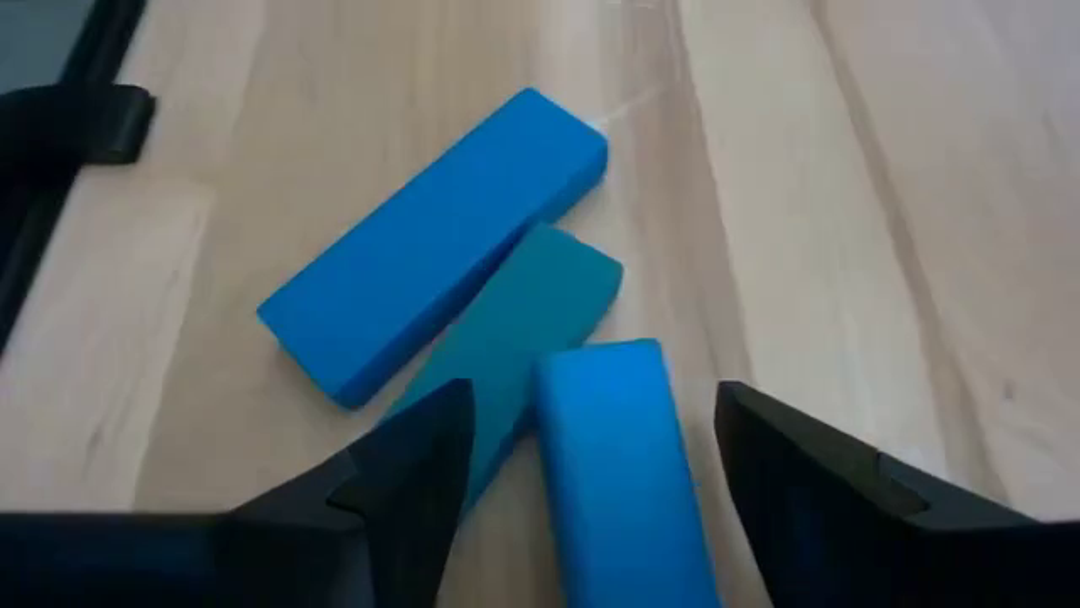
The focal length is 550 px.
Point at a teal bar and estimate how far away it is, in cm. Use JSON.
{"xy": [508, 345], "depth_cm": 10.5}
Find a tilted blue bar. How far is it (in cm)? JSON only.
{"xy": [608, 406], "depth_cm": 9.4}
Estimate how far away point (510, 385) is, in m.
0.102
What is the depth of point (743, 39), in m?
0.152
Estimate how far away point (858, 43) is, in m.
0.151
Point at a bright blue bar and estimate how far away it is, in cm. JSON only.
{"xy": [431, 245], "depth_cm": 11.5}
